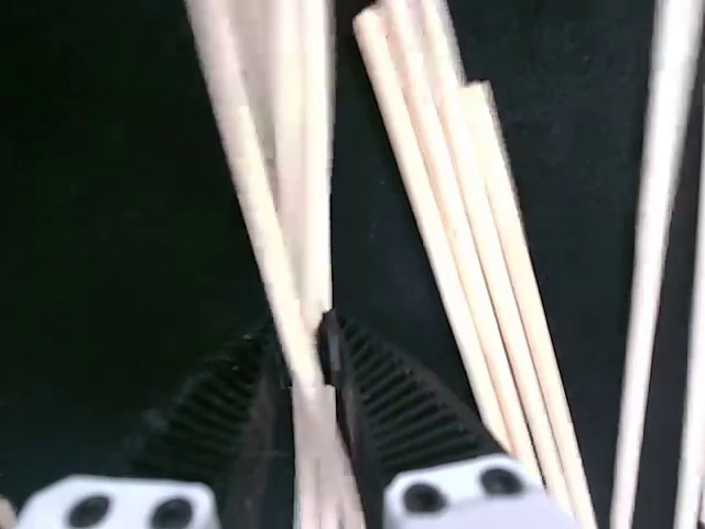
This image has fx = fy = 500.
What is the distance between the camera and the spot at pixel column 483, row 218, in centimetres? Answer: 12.0 centimetres.
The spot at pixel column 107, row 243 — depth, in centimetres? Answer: 12.1 centimetres.
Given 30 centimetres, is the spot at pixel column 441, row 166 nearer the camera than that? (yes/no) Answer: Yes.
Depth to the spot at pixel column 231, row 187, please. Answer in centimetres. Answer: 11.7 centimetres.
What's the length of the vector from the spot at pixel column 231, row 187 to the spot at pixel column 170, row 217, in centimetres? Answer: 1.7 centimetres.
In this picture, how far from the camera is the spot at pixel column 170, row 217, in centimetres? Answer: 11.9 centimetres.
